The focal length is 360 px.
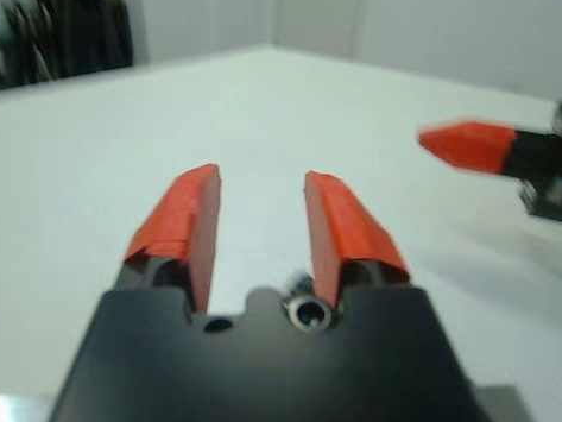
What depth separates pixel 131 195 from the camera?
0.319 meters

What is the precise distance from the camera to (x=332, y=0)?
2.640 meters

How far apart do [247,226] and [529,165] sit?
191 mm

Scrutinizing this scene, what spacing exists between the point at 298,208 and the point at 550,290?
0.599 feet

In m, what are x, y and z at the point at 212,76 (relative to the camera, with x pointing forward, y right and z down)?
(0.721, -0.140, -0.273)

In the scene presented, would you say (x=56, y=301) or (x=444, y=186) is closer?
(x=56, y=301)

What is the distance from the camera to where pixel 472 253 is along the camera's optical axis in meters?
0.268

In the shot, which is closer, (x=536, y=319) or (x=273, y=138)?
(x=536, y=319)

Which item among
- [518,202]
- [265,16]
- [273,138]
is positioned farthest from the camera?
[265,16]

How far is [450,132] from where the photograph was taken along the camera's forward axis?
0.231m

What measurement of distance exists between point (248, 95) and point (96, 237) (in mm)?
413

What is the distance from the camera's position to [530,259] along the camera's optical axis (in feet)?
0.869

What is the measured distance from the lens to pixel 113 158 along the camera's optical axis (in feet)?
1.258

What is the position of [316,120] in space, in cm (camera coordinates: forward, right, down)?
(50.6, 5.0, -12.7)

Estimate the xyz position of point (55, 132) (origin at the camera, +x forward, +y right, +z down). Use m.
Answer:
(0.440, -0.287, -0.100)

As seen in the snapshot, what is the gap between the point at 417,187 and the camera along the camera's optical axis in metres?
0.352

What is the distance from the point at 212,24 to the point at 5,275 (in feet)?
9.738

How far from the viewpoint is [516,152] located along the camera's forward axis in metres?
0.220

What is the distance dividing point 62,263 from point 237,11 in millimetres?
3082

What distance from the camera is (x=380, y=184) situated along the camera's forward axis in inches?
13.85

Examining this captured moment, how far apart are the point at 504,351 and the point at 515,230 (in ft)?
0.435

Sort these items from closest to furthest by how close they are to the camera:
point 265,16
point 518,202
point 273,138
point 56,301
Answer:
point 56,301
point 518,202
point 273,138
point 265,16

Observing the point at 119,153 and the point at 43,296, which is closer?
the point at 43,296
